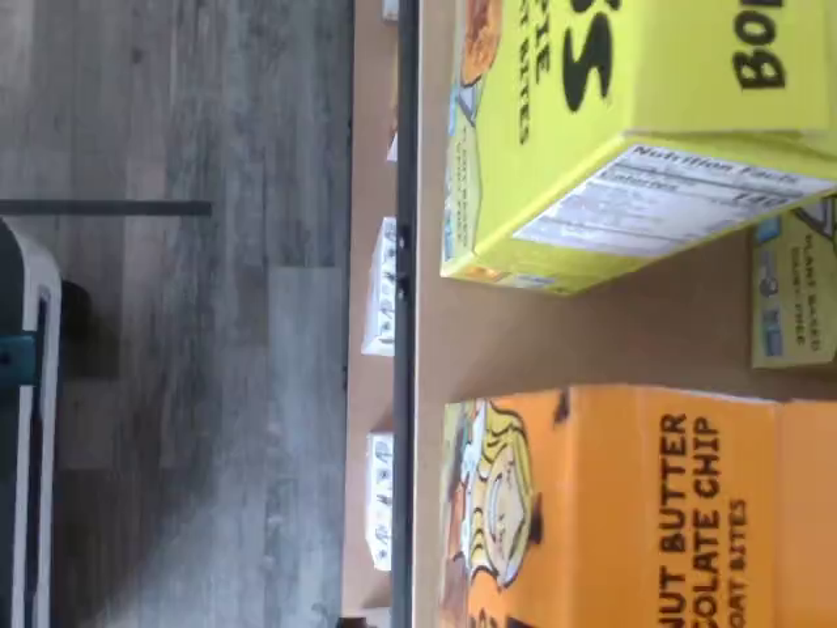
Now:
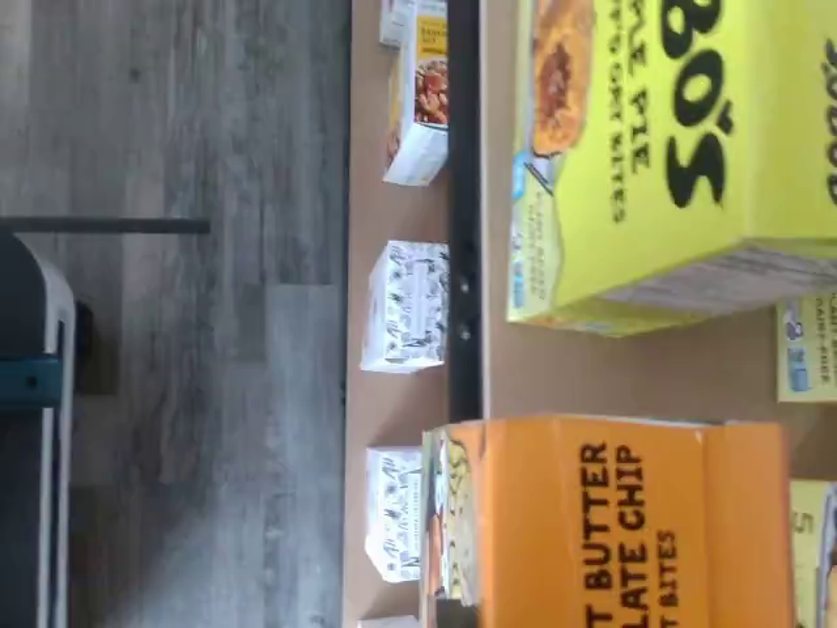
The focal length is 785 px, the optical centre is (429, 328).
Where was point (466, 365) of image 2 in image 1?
[405, 328]
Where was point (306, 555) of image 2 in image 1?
[308, 543]
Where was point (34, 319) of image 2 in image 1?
[12, 296]
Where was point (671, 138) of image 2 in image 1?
[567, 30]
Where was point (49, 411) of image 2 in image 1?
[27, 390]
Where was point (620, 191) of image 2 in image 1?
[525, 107]
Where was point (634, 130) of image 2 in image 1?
[538, 31]
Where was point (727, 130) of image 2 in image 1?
[615, 4]
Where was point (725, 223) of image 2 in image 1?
[610, 120]
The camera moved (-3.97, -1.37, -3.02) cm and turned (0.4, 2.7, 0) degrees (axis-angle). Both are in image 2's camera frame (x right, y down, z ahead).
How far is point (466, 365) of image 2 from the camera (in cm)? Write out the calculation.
Same point in image 1: (405, 328)
Lens distortion: small
With the camera's turn undone = (405, 328) rotated by (-0.4, -2.7, 0) degrees = (368, 333)
Disparity in x = 368 - 466 = -98 px
Pixels from centre = 368 - 429 = -61 px
Depth = (focal length * move right - pixels from centre * move ahead) / disparity = (785 * (-3.97) - (-61) * (-3.02)) / (-98) = (-3116.45 - 184.22) / (-98) = -3300.67 / (-98) = 33.7 cm
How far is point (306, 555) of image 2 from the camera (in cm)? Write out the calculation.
Same point in image 1: (308, 543)
Lens distortion: small
With the camera's turn undone = (308, 543) rotated by (-0.4, -2.7, 0) degrees = (270, 551)
Disparity in x = 270 - 306 = -36 px
Pixels from centre = 270 - 429 = -159 px
Depth = (focal length * move right - pixels from centre * move ahead) / disparity = (785 * (-3.97) - (-159) * (-3.02)) / (-36) = (-3116.45 - 480.18) / (-36) = -3596.63 / (-36) = 99.9 cm
